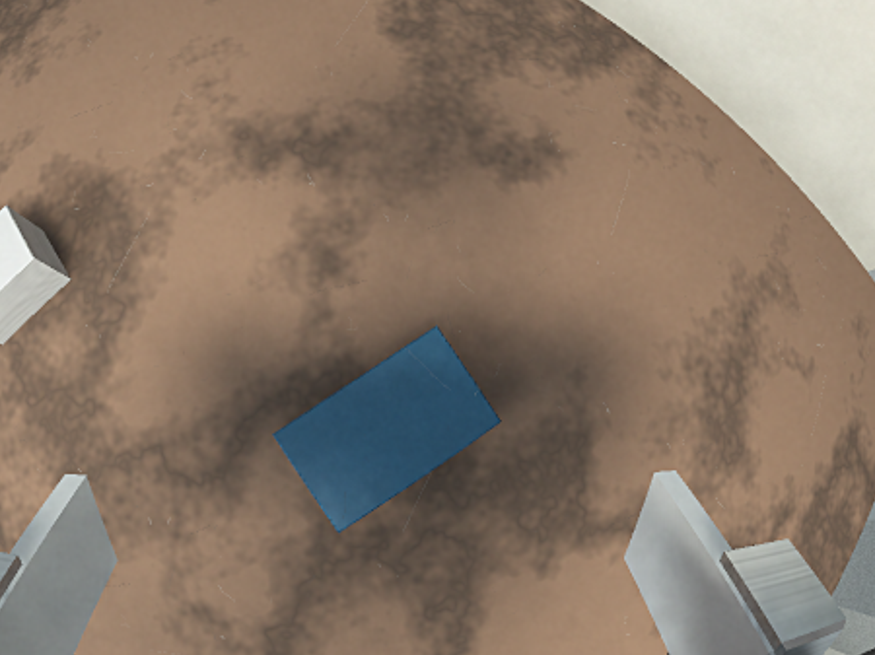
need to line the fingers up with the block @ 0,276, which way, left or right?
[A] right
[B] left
B
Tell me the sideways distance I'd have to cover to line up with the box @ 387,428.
right: 0.3 inches
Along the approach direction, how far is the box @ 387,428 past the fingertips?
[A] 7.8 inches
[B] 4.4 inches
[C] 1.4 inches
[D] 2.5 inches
B
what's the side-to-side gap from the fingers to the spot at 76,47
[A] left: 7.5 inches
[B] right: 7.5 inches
A
